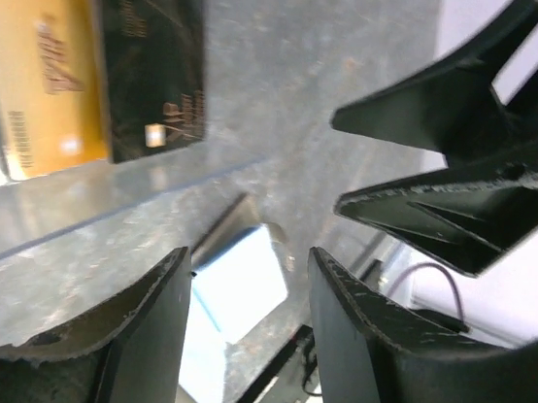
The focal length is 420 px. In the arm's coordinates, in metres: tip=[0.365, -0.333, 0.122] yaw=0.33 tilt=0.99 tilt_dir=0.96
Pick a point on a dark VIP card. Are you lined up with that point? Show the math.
Dark VIP card: pixel (151, 0)
Spot straight below the gripper: (80, 190)
Error right in the picture ≈ 0.035 m
Error up in the picture ≈ 0.089 m
Picture right, in the arm's axes = (cos(yaw), sin(yaw)) = (cos(0.33), sin(0.33)) = (0.946, 0.324)
Picture up, in the arm's axes = (-sin(yaw), cos(yaw)) = (-0.324, 0.946)
Move = error right · picture right + error up · picture up = 0.035 · (0.946, 0.324) + 0.089 · (-0.324, 0.946) = (0.004, 0.096) m
New position = tip + move = (0.365, -0.333) + (0.004, 0.096) = (0.369, -0.237) m
Distance to move = √(0.004² + 0.096²) = 0.096 m
Lined up (within 0.02 m)? 0.096 ≥ 0.02, so no
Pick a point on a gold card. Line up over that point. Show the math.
Gold card: pixel (28, 3)
Spot straight below the gripper: (80, 190)
Error right in the picture ≈ -0.013 m
Error up in the picture ≈ 0.086 m
Picture right, in the arm's axes = (cos(yaw), sin(yaw)) = (cos(0.33), sin(0.33)) = (0.946, 0.324)
Picture up, in the arm's axes = (-sin(yaw), cos(yaw)) = (-0.324, 0.946)
Move = error right · picture right + error up · picture up = -0.013 · (0.946, 0.324) + 0.086 · (-0.324, 0.946) = (-0.040, 0.077) m
New position = tip + move = (0.365, -0.333) + (-0.040, 0.077) = (0.325, -0.256) m
Distance to move = √((-0.040)² + 0.077²) = 0.087 m
Lined up already (within 0.02 m)? 0.087 ≥ 0.02, so no
